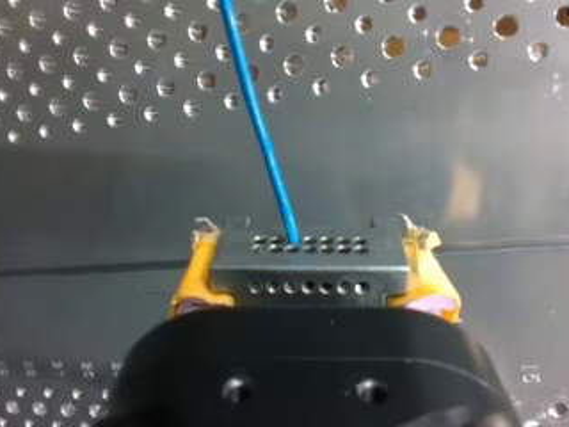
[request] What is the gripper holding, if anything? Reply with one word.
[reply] Block
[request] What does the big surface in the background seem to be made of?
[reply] Grey metal with holes
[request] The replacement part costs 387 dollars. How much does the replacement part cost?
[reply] The replacement part costs 387 dollars.
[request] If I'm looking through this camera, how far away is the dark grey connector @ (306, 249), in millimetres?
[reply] 123
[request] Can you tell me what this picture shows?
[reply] A black gripper with yellow-orange fingers grips a grey block with rows of holes above a perforated metal surface, with a thin blue rod or wire reaching down to the block.
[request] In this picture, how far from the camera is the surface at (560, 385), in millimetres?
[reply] 208
